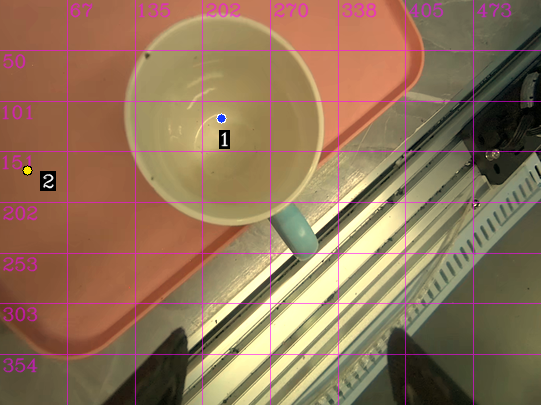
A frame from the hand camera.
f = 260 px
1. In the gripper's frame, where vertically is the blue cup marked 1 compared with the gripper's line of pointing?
4.9 centimeters up
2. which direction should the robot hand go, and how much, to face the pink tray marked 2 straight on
17.9 centimeters to the left, 2.2 centimeters up
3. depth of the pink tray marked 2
around 18.0 centimeters
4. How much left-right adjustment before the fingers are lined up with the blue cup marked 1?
4.8 centimeters to the left
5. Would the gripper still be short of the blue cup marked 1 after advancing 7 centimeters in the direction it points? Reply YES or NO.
YES
